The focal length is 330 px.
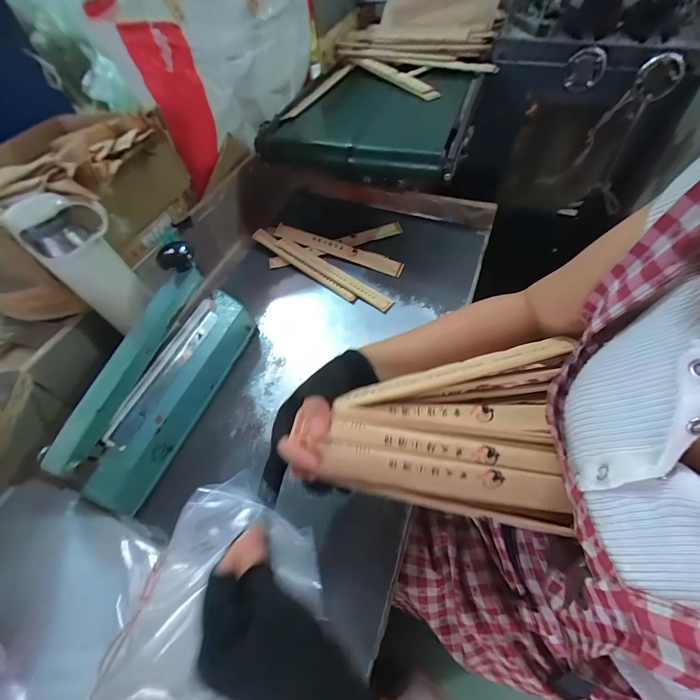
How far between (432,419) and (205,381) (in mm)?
327

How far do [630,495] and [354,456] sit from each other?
0.182 m

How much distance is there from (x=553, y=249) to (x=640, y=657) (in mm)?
1012

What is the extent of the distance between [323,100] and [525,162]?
1.570 ft

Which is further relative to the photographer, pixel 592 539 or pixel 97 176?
pixel 97 176

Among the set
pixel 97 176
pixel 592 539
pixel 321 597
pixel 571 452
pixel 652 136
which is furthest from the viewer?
pixel 652 136

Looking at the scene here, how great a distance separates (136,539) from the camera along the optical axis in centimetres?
36.3

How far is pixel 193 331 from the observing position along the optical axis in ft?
1.460

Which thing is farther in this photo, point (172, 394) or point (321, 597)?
point (172, 394)

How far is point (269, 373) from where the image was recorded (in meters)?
0.503

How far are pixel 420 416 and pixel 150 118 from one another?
509mm

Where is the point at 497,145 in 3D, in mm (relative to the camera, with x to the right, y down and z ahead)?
(324, -449, 723)

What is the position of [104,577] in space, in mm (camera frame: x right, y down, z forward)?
(-255, 237, 342)

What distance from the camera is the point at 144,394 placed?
39.8 centimetres

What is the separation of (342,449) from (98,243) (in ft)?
1.221

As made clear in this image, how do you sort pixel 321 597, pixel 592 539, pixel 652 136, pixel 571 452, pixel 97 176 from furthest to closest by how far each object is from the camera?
1. pixel 652 136
2. pixel 97 176
3. pixel 321 597
4. pixel 571 452
5. pixel 592 539

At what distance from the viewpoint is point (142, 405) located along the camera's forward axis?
0.395 m

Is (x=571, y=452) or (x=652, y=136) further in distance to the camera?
(x=652, y=136)

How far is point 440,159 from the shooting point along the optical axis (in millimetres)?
509

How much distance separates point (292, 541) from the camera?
14.68 inches

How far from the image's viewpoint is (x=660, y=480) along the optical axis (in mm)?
176

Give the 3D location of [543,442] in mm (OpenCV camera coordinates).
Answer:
(167, 79, 284)

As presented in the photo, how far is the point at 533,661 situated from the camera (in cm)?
34.0
